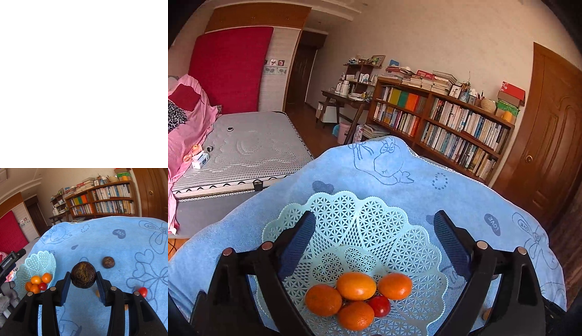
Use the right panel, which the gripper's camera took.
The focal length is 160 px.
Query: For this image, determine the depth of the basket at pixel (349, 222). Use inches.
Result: 8.7 inches
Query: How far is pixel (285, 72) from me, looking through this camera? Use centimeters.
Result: 257.3 centimeters
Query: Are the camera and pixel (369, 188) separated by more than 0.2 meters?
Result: Yes
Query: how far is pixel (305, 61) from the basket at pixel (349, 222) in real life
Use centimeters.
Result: 591.6 centimeters
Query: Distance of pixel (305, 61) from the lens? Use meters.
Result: 4.150 meters
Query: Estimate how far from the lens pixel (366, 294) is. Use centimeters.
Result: 13.3 centimeters
